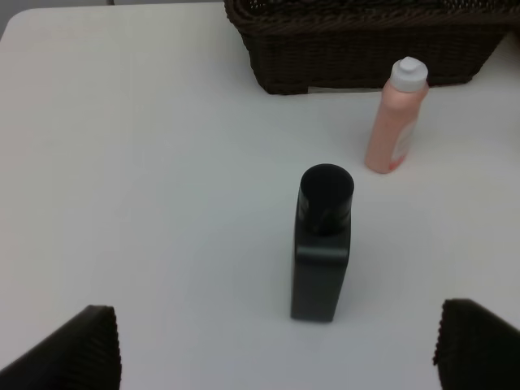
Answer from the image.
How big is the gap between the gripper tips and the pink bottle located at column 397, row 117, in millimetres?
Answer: 312 millimetres
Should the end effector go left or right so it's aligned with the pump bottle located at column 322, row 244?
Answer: right
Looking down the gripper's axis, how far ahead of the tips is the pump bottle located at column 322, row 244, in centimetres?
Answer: 15.7 centimetres
